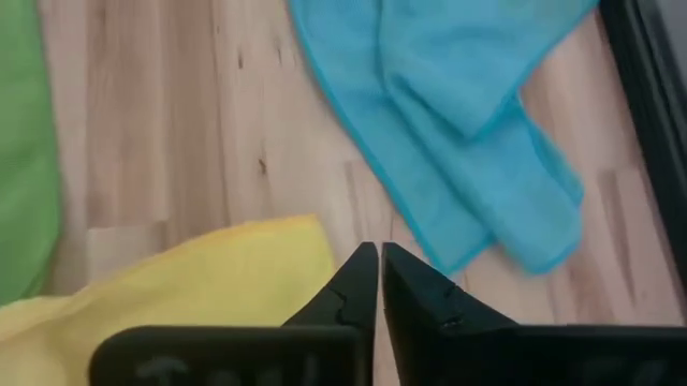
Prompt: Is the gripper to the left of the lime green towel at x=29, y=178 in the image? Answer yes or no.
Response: No.

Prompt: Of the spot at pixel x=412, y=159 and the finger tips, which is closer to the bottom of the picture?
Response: The finger tips.

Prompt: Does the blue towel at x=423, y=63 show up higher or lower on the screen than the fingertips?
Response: Higher.

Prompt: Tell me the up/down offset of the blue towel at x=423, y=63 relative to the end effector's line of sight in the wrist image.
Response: 0.056 meters up.

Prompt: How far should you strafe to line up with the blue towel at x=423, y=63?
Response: 0.041 meters right.

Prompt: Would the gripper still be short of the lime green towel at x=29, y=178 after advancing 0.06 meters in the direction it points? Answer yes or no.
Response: Yes.

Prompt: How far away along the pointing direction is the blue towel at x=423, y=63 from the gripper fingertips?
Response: Around 0.152 meters.

